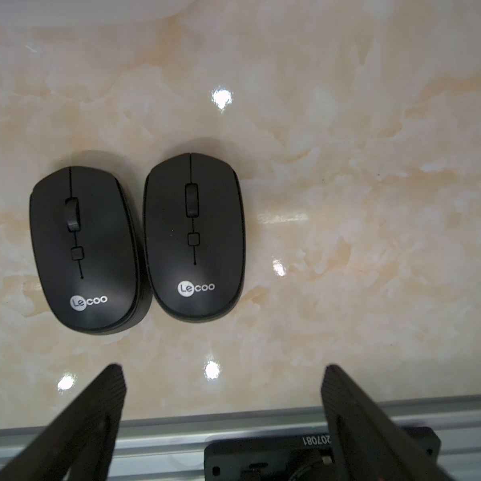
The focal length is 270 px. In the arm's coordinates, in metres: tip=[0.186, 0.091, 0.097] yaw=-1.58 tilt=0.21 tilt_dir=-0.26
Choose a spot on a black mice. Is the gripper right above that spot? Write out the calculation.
Black mice: at (193, 204)
Spot straight below the gripper: (220, 297)
Offset right in the image ≈ -0.014 m
Offset up in the image ≈ 0.049 m
Image right, in the arm's axes = (cos(yaw), sin(yaw)) = (cos(-1.58), sin(-1.58)) = (-0.009, -1.000)
Image up, in the arm's axes = (-sin(yaw), cos(yaw)) = (1.000, -0.009)
Move = offset right × image right + offset up × image up = -0.014 × (-0.009, -1.000) + 0.049 × (1.000, -0.009) = (0.049, 0.014) m
Target = tip + move = (0.186, 0.091) + (0.049, 0.014) = (0.235, 0.105) m
Distance to move = √(0.049² + 0.014²) = 0.051 m
Lined up (within 0.02 m)? 0.051 ≥ 0.02, so no
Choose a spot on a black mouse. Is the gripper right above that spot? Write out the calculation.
Black mouse: at (86, 244)
Spot straight below the gripper: (220, 297)
Offset right in the image ≈ -0.071 m
Offset up in the image ≈ 0.028 m
Image right, in the arm's axes = (cos(yaw), sin(yaw)) = (cos(-1.58), sin(-1.58)) = (-0.009, -1.000)
Image up, in the arm's axes = (-sin(yaw), cos(yaw)) = (1.000, -0.009)
Move = offset right × image right + offset up × image up = -0.071 × (-0.009, -1.000) + 0.028 × (1.000, -0.009) = (0.029, 0.071) m
Target = tip + move = (0.186, 0.091) + (0.029, 0.071) = (0.215, 0.162) m
Distance to move = √(0.029² + 0.071²) = 0.077 m
Lined up (within 0.02 m)? 0.077 ≥ 0.02, so no
